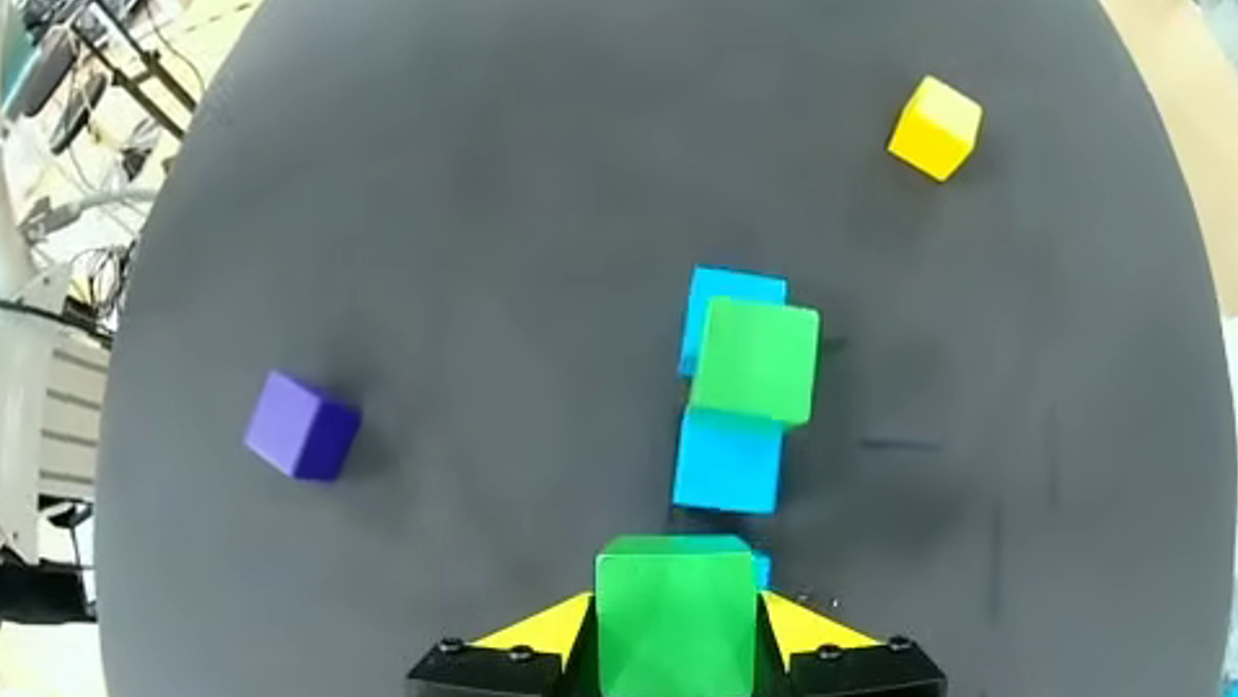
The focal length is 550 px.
**The green cube near [757, 369] — how wide is it in reality?**
2.9 cm.

**How far does the green cube near [757, 369] lie from the point of view of this shot?**
13.5 cm.

**Give me the depth of the purple cube near [301, 431].**
15.2 cm.

**Depth reading at the yellow cube near [933, 136]?**
19.8 cm.

